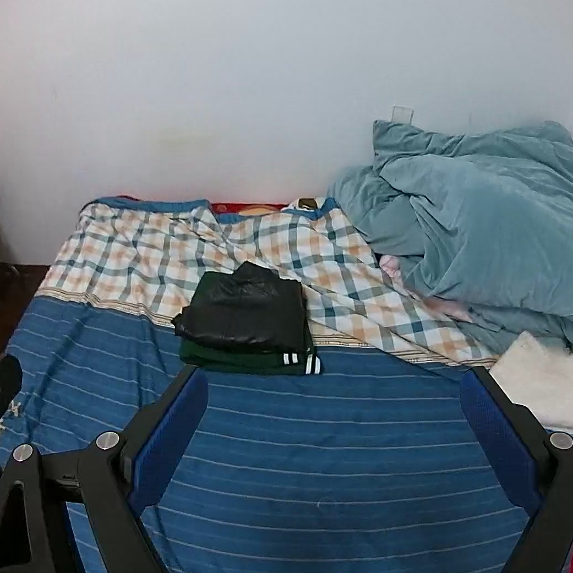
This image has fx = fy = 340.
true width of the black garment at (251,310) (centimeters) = 28.2
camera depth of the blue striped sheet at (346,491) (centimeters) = 54.7
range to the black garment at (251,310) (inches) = 30.6
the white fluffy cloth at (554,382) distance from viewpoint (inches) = 26.6
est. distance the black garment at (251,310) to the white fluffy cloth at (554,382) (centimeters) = 76.4
